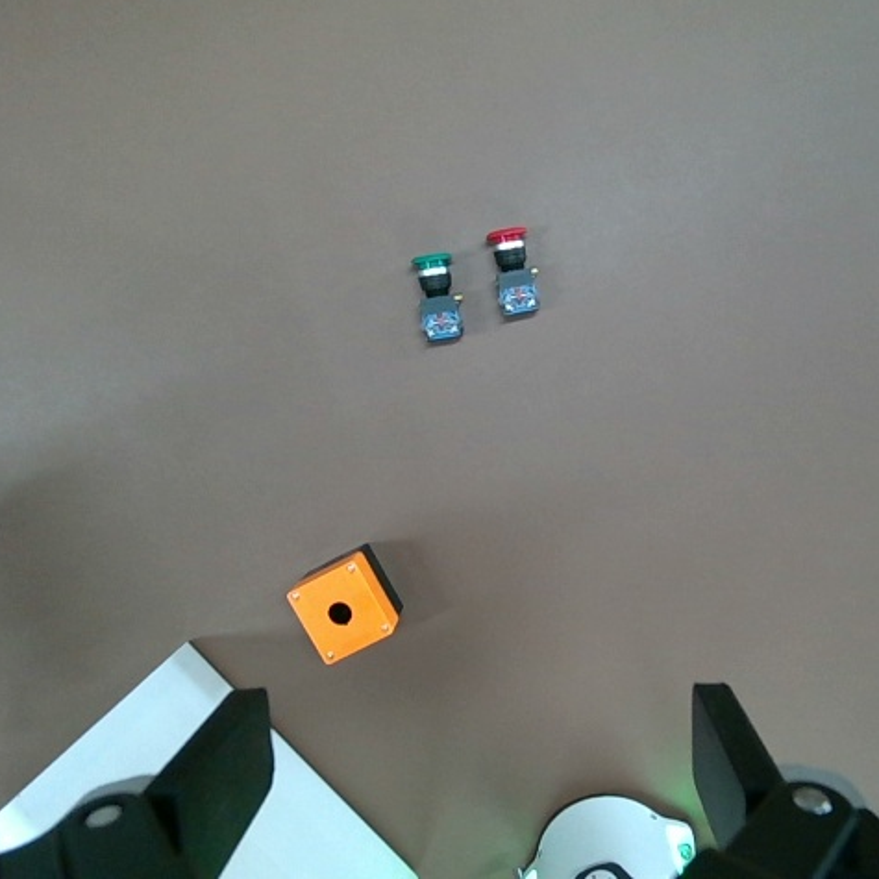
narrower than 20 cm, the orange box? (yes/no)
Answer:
yes
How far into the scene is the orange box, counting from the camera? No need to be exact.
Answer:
66 cm
